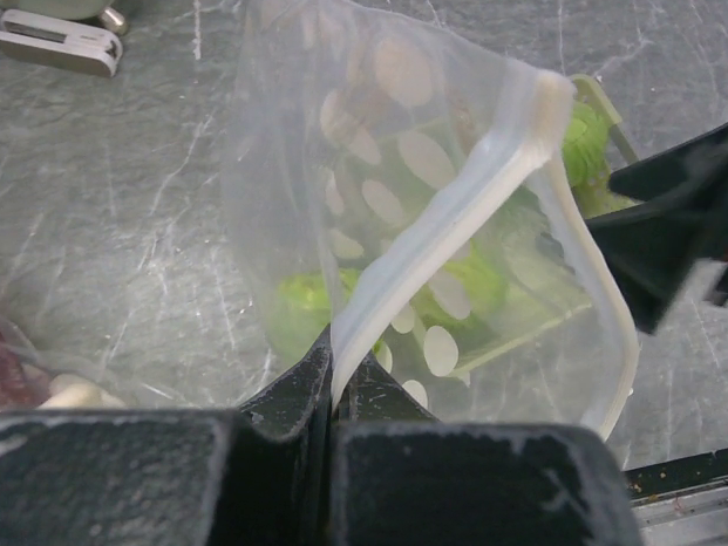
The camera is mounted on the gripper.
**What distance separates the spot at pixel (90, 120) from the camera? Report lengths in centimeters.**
Around 44.8 cm

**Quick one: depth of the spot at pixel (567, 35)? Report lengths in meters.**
Around 0.590 m

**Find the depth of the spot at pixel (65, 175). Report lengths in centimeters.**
Around 42.9 cm

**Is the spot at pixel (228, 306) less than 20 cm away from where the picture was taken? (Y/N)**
N

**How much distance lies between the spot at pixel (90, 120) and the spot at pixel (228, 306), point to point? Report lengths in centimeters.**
Around 23.3 cm

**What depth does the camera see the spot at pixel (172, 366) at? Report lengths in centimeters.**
Around 39.8 cm

